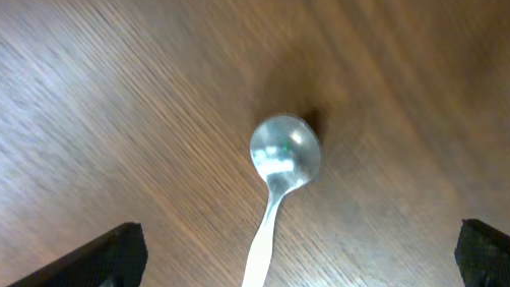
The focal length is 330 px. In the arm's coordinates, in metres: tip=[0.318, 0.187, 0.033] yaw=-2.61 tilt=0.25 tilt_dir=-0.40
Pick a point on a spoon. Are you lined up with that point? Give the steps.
Spoon: at (285, 146)
Where the gripper would land: (317, 178)
Offset right in the image ≈ -0.009 m
Offset up in the image ≈ 0.020 m
Image right, in the arm's axes = (cos(yaw), sin(yaw)) = (cos(-2.61), sin(-2.61)) = (-0.862, -0.507)
Image up, in the arm's axes = (-sin(yaw), cos(yaw)) = (0.507, -0.862)
Move = offset right * image right + offset up * image up = -0.009 * (-0.862, -0.507) + 0.020 * (0.507, -0.862) = (0.018, -0.013) m
Goal = tip + move = (0.318, 0.187) + (0.018, -0.013) = (0.336, 0.174) m
Length of the move = sqrt(0.018^2 + (-0.013)^2) = 0.022 m
Lined up (within 0.02 m)? 0.022 >= 0.02, so no
